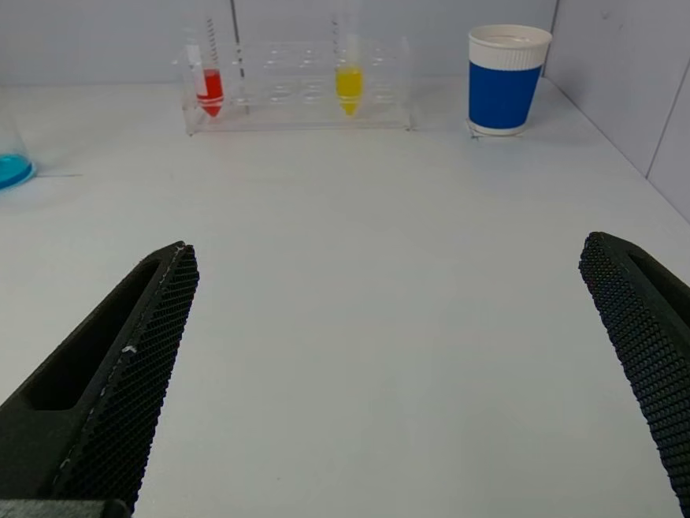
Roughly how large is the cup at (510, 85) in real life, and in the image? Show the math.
Actual size ~ 11.0 cm
Endpoints: (510, 24), (510, 135)
Size in pixels = 135 - 24 = 111 px
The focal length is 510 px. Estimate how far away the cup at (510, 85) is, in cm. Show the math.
Distance = focal length * actual size / size in pixels = 510 * 11.0 / 111 = 50.5 cm
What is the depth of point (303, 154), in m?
0.50
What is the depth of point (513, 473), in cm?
23.3
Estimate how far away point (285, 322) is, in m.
0.32
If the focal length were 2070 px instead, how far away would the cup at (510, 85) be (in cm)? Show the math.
Distance = focal length * actual size / size in pixels = 2070 * 11.0 / 111 = 205.1 cm
